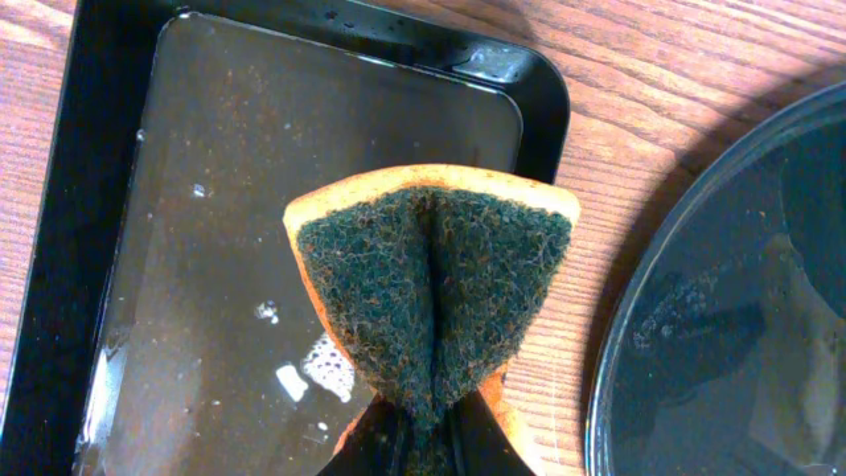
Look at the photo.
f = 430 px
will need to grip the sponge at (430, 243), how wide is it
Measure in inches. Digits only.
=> 1.7
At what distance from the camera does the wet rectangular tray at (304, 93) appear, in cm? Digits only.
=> 19.7
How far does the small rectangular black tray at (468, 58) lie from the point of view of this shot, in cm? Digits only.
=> 18.4
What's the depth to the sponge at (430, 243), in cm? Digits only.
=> 8.5
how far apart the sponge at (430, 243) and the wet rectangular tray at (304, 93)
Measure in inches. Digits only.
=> 5.7
